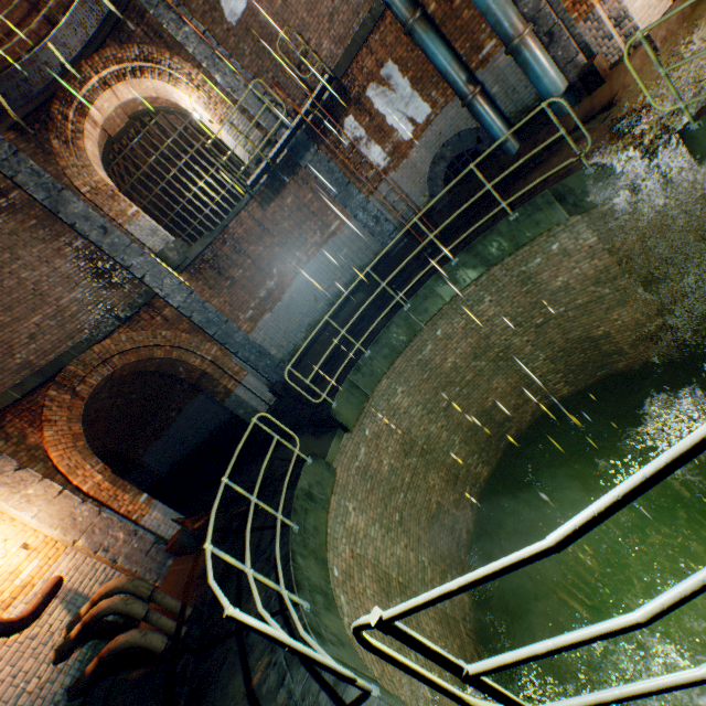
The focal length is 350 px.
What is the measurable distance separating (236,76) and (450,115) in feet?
18.7

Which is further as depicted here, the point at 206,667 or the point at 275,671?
the point at 206,667

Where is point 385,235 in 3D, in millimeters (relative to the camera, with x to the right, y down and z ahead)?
(994, -3588, 10781)

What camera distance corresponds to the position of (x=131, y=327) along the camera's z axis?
9.02m

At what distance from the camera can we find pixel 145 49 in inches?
358

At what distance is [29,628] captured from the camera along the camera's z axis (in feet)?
16.4

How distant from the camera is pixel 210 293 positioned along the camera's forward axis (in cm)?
1018

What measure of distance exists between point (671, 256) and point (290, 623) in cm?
813

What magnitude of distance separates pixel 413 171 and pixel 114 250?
831cm

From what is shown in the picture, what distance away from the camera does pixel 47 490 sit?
6.23 m

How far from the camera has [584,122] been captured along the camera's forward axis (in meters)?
6.87

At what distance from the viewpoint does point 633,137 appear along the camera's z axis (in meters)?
5.64

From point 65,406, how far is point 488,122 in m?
11.3

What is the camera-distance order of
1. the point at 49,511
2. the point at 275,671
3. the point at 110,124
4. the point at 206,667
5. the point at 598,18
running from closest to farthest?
1. the point at 275,671
2. the point at 206,667
3. the point at 49,511
4. the point at 598,18
5. the point at 110,124

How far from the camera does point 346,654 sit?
3418mm

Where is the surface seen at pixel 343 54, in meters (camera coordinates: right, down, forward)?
(-0.23, -7.45, 8.81)

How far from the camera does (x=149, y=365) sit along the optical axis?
30.9 ft

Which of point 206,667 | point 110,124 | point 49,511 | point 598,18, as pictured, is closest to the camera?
point 206,667

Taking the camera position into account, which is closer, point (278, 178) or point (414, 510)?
point (414, 510)

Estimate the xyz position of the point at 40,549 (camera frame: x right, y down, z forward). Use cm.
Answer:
(-510, 321, 576)

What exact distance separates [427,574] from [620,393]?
6.68 meters

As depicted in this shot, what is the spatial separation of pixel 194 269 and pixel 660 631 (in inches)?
641

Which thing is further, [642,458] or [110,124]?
[110,124]
